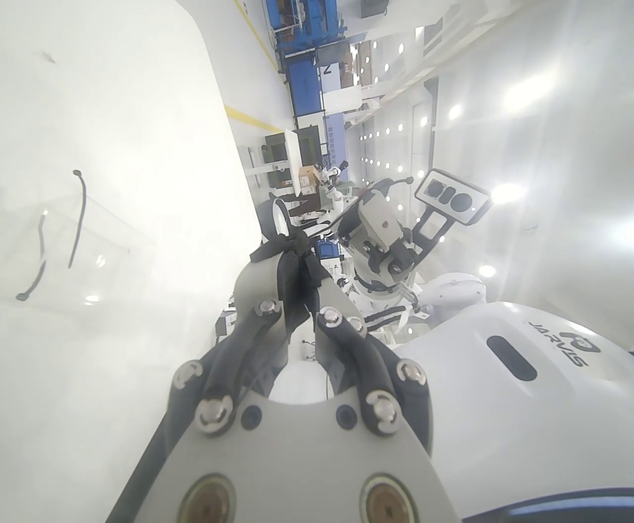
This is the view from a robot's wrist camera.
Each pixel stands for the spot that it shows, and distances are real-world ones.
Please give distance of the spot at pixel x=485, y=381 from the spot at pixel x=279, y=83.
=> About 611.6 centimeters
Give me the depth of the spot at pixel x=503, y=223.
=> About 387.3 centimeters
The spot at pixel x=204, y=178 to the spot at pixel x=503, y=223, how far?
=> About 504.4 centimeters
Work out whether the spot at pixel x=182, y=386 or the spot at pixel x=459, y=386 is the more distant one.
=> The spot at pixel x=459, y=386
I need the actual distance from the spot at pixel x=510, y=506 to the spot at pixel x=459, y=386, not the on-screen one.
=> About 11.4 centimeters
